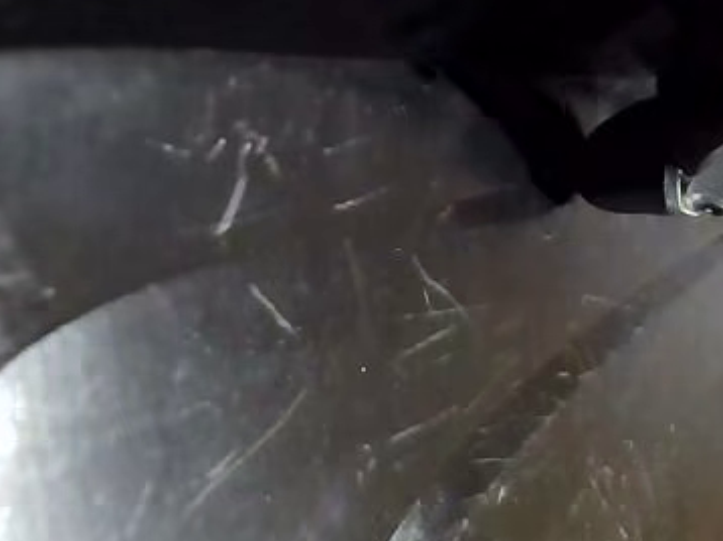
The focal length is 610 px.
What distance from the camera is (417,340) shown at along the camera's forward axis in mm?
97

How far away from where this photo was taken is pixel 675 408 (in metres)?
0.136

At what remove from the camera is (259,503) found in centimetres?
10.0

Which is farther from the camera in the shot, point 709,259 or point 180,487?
point 709,259

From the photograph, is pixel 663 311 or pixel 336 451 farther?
pixel 663 311

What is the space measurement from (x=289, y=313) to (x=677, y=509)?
0.104 meters

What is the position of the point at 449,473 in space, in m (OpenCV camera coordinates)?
(0.015, 0.033, 0.101)

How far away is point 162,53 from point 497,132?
0.056 m

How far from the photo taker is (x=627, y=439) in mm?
127

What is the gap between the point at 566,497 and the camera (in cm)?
11.2

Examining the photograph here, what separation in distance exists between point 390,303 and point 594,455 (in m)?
0.058

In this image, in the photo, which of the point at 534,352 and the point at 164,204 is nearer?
the point at 164,204

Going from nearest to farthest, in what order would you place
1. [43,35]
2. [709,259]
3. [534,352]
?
[43,35]
[534,352]
[709,259]

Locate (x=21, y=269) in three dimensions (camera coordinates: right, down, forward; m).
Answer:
(-0.042, 0.000, 0.085)

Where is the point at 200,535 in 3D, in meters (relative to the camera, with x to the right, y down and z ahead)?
(-0.024, 0.041, 0.103)

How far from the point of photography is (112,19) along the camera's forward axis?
8.5cm

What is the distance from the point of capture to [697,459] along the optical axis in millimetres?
140

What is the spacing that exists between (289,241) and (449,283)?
27 millimetres

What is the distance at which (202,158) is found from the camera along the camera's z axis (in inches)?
3.52

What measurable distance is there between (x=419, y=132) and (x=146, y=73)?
41 mm

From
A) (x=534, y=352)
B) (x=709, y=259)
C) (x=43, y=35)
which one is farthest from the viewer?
(x=709, y=259)

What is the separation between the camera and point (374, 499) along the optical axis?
100 millimetres

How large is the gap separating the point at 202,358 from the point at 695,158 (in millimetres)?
80
